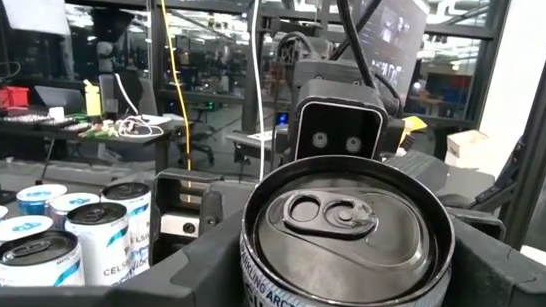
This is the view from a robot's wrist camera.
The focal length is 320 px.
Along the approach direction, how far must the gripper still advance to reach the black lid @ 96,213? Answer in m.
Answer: The black lid @ 96,213 is 0.195 m ahead.
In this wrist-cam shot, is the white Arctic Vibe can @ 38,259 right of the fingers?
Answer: no
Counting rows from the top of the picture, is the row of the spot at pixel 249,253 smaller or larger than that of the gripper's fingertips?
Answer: The row number is larger for the spot at pixel 249,253.
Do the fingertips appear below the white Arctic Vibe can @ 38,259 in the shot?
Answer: No.
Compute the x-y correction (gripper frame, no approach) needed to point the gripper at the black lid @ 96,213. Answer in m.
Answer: It's 0.217 m to the left and 0.102 m down.
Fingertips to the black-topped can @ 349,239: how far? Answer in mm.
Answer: 31 mm from the fingertips.
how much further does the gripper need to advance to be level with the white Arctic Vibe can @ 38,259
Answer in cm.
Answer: Around 11.4 cm to go.
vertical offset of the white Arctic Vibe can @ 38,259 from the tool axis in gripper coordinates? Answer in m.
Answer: The gripper should go 0.099 m down.
